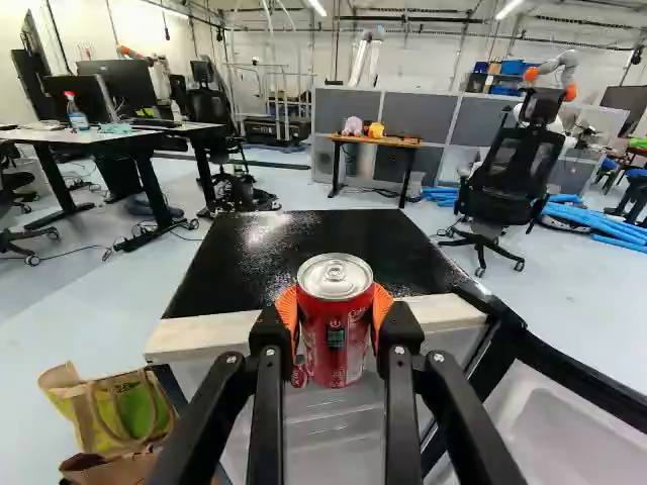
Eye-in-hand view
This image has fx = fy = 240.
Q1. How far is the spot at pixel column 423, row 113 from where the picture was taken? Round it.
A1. 2.78 m

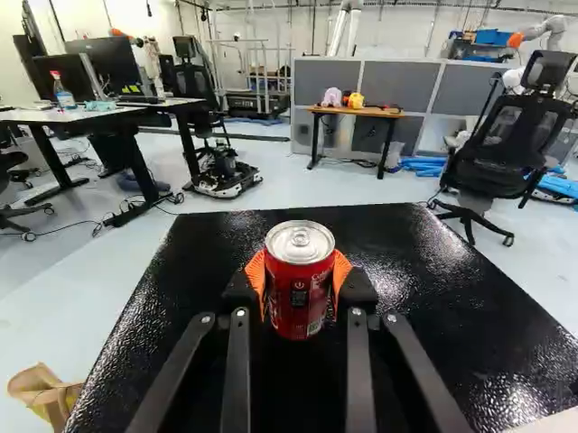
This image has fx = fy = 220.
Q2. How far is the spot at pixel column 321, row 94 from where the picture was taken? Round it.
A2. 2.67 m

